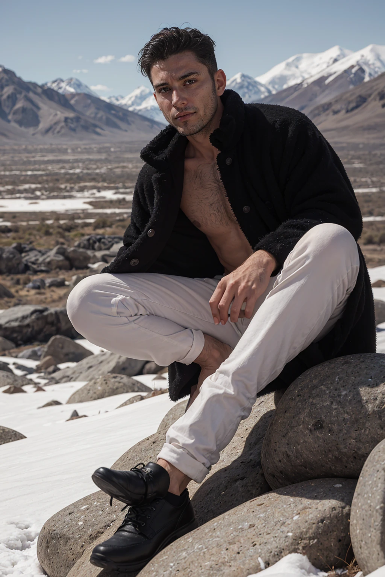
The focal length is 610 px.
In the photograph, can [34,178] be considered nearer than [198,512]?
No

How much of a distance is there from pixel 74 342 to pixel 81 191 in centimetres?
3960

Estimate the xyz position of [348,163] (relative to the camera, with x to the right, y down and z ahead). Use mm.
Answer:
(17017, -13659, 66375)

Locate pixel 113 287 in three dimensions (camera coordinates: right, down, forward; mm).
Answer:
(-313, -5, 2412)

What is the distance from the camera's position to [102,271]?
272cm

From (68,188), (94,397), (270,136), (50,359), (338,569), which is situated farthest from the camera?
(68,188)

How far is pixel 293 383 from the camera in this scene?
2182 millimetres

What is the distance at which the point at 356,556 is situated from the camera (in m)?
1.58

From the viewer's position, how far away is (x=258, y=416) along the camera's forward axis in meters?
2.66

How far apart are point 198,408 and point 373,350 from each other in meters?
0.86

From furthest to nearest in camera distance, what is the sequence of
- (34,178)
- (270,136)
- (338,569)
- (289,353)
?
(34,178) → (270,136) → (289,353) → (338,569)

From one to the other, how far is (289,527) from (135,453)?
116 cm

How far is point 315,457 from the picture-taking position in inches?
77.3

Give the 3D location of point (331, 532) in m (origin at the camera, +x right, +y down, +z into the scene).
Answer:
(0.39, 0.68, 1.69)

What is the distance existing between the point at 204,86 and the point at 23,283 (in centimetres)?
1296

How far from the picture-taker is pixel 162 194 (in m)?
2.59

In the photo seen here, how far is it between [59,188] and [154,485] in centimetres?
4832

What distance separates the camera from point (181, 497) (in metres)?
1.93

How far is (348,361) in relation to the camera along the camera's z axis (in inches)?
83.0

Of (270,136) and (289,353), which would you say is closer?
(289,353)

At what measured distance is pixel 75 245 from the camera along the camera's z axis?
65.2 ft

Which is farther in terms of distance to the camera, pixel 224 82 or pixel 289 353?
pixel 224 82

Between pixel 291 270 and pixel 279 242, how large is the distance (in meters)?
0.20
